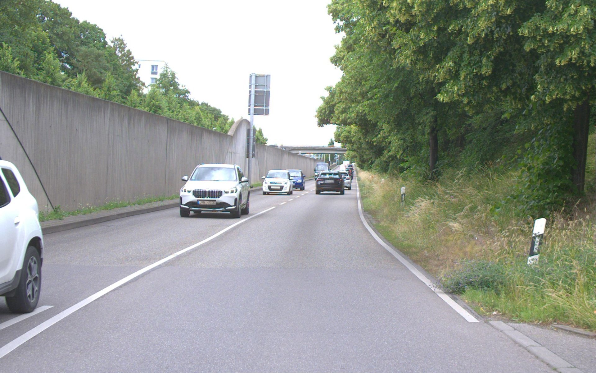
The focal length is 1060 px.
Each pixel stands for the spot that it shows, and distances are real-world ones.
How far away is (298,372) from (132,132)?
90.8 feet

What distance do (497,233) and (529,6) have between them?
5.19 m

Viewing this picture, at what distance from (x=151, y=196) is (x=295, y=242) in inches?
675

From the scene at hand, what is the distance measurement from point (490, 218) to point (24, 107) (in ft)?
36.3

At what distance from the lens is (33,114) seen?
2471 cm

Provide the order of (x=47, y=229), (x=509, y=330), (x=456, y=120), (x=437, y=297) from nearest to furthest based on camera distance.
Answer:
(x=509, y=330), (x=47, y=229), (x=437, y=297), (x=456, y=120)

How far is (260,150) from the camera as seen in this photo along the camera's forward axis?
7397cm

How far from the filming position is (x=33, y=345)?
29.4 ft

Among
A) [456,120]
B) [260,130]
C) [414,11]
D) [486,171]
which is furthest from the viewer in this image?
[260,130]

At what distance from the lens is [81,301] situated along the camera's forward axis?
38.5 feet

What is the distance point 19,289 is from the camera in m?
10.3

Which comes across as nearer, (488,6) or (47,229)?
(47,229)

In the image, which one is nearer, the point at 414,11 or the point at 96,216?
the point at 414,11

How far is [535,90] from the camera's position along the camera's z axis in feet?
60.2

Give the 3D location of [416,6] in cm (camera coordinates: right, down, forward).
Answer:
(194, -281, 1717)

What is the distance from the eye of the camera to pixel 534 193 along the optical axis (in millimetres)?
18839

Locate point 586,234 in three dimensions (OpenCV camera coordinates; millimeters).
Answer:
(4210, 741, 15419)

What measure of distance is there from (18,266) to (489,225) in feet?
36.0

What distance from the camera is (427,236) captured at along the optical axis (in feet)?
74.2

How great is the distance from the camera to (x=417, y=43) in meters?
18.0

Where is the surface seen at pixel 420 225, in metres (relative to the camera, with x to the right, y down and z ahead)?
(2.84, 0.98, 24.31)

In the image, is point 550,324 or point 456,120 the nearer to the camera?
point 550,324

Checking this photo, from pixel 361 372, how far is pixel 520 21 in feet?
28.1
